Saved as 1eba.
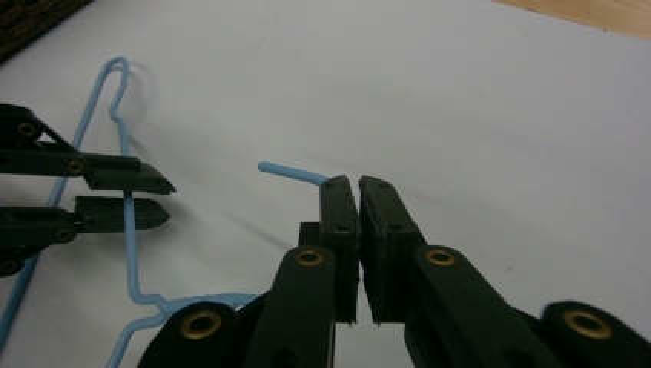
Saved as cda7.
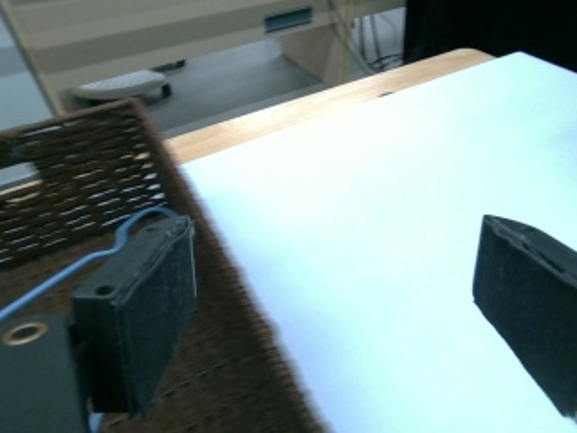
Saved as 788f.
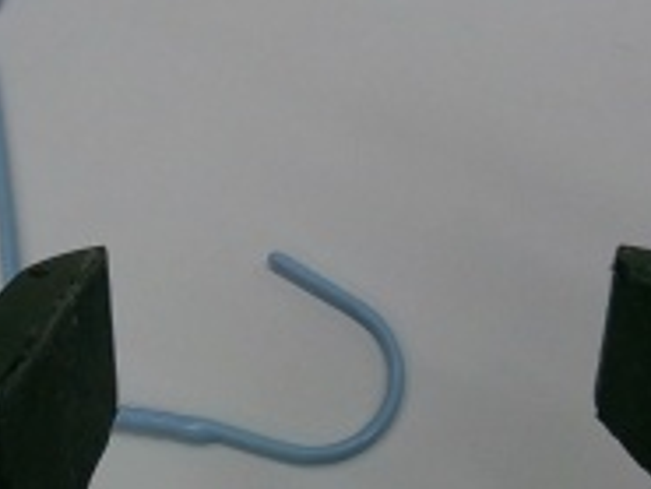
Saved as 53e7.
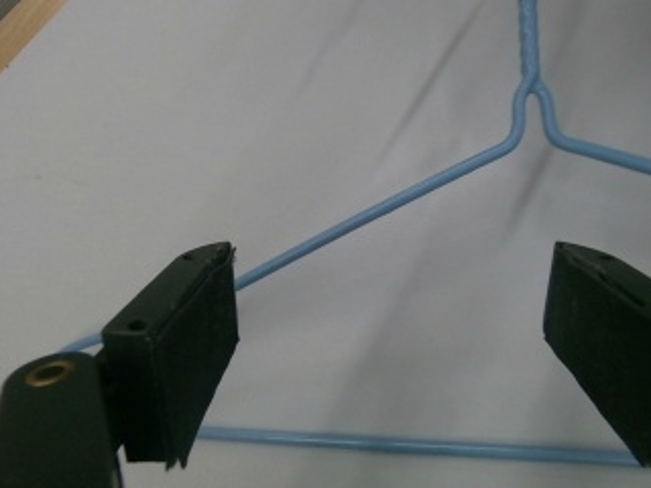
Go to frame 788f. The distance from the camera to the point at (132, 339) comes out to 20.5 cm.
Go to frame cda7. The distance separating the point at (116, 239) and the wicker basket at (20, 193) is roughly 8.3 cm.
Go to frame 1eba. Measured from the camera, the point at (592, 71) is 23.9 cm away.
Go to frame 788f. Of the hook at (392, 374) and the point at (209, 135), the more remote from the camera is the point at (209, 135).
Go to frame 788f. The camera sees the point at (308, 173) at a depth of 23.8 cm.
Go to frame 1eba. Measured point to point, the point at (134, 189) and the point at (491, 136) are 21.3 cm apart.
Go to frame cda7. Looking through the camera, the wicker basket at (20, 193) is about 31.8 cm away.
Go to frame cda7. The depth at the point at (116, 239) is 36.4 cm.
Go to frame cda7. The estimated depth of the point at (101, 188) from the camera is 34.8 cm.
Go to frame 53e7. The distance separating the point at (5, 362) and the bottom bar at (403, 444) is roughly 18.6 cm.
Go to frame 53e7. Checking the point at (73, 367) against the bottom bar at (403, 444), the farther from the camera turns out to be the bottom bar at (403, 444).
